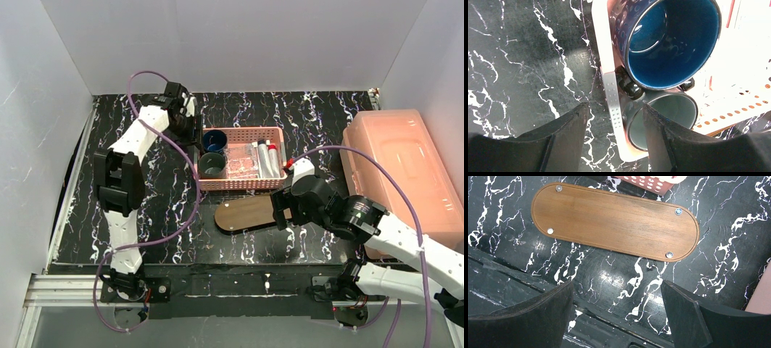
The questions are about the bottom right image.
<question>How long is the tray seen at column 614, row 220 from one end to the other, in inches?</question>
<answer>Around 12.2 inches, longest side.</answer>
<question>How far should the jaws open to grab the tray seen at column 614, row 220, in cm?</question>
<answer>Maybe 10.0 centimetres.</answer>
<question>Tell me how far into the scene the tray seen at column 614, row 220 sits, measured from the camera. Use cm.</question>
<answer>It's about 27.6 centimetres away.</answer>
